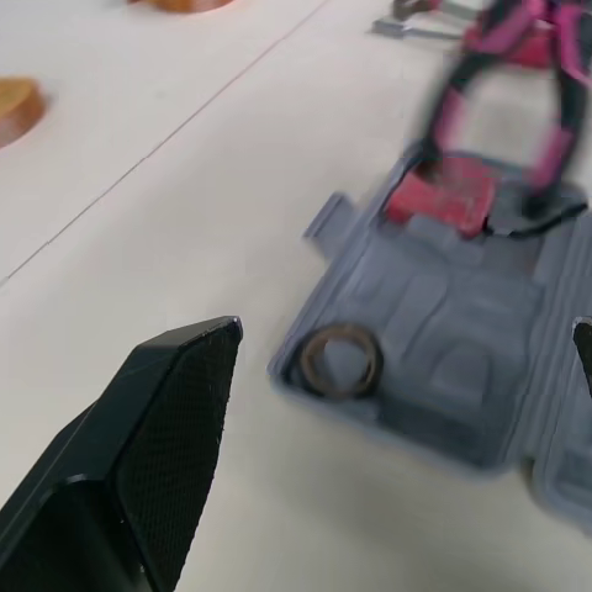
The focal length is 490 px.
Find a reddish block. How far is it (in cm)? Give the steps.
Position in the image: (458, 197)
Opposite edges: (401, 183), (493, 202)
Size in the image = sqrt((493 - 401)**2 + (202 - 183)**2) = 94 px
True size ~ 5.8 cm
Depth = focal length * true size / size in the image = 490 * 5.8 / 94 = 30.2 cm
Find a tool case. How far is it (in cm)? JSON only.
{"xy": [482, 389], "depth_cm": 23.4}
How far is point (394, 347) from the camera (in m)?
0.25
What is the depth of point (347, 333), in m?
0.25
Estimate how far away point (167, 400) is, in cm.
6.7
